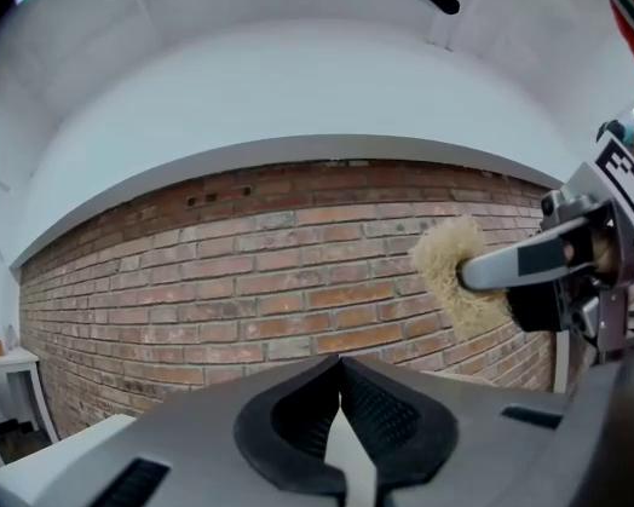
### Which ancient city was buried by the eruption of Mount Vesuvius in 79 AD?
Pompeii

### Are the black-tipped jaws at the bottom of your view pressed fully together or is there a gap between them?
There is a gap between the jaws.

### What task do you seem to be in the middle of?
Probably cleaning or scrubbing something with a brush

### how far away is the scrubber at x=453, y=268 from the camera in this shot
4.5 inches

### depth from camera for point x=287, y=184
21.8 inches

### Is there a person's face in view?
No, there isn't.

